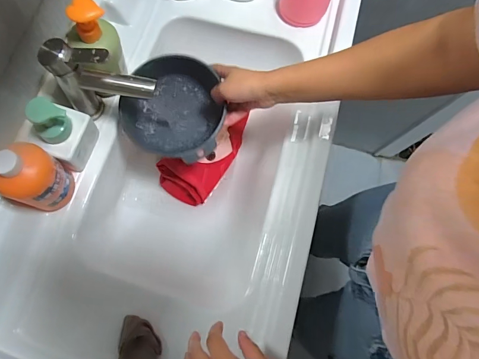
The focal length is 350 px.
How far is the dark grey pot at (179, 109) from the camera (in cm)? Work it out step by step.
Opposite edges: (185, 55), (186, 163)
True size ≈ 17.3 cm
Size in the image = √((186 − 185)² + (163 − 55)²) = 108 px
Depth = focal length × true size ÷ size in the image = 350 × 17.3 ÷ 108 = 56.1 cm
